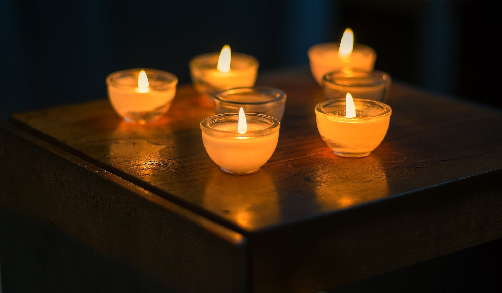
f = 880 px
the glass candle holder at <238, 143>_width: 2.2 inches
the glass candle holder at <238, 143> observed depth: 25.5 inches
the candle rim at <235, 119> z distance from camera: 27.5 inches
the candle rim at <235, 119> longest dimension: 2.4 inches
